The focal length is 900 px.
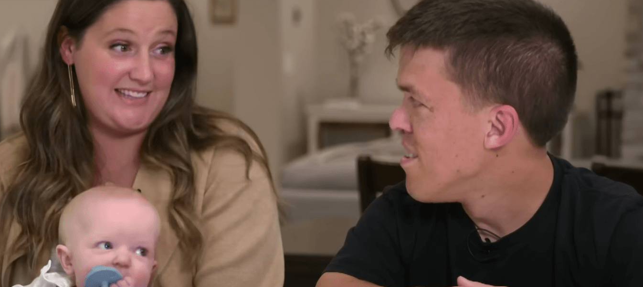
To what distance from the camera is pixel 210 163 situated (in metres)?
1.64

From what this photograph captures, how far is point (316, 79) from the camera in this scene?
779 centimetres

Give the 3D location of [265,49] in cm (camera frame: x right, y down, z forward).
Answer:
(-32, -53, 510)

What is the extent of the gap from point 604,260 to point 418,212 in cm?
27

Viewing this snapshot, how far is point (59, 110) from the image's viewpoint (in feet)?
5.43

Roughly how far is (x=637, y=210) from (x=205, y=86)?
600 cm

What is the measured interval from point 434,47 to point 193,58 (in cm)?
65

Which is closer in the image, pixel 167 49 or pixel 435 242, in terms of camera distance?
pixel 435 242

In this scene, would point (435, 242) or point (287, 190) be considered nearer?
point (435, 242)

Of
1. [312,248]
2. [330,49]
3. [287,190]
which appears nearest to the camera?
[312,248]

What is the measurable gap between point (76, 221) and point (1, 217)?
10.5 inches

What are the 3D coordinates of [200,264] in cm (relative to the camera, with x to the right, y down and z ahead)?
(-21, 21, 158)

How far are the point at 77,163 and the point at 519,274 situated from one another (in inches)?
32.6

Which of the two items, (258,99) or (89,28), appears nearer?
(89,28)

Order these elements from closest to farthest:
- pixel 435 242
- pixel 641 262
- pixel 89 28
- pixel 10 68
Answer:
1. pixel 641 262
2. pixel 435 242
3. pixel 89 28
4. pixel 10 68

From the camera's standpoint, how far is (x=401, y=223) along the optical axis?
4.34 ft

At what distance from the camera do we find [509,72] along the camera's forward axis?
3.82ft

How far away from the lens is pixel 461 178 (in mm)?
1185

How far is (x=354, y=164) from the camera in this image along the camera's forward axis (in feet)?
12.7

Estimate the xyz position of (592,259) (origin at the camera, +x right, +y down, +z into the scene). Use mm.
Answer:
(351, 150, 1192)

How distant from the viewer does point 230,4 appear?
6.88 meters

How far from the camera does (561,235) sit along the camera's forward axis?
1.21 meters

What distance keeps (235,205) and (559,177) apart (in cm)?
59
